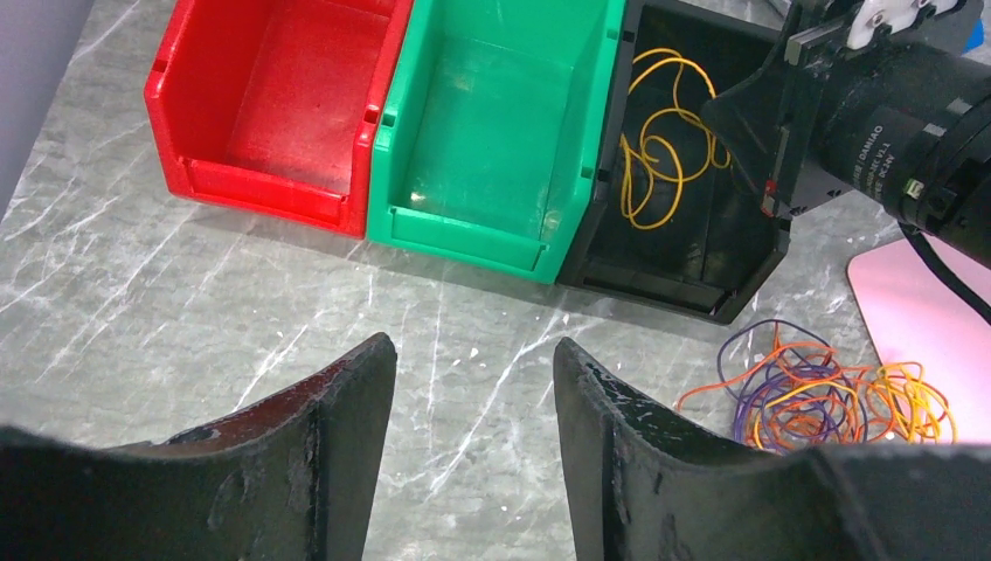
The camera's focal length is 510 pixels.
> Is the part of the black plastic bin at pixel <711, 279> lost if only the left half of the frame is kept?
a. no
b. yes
b
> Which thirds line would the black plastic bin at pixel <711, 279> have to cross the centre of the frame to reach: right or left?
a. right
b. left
b
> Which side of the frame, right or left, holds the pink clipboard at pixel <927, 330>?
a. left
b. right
b
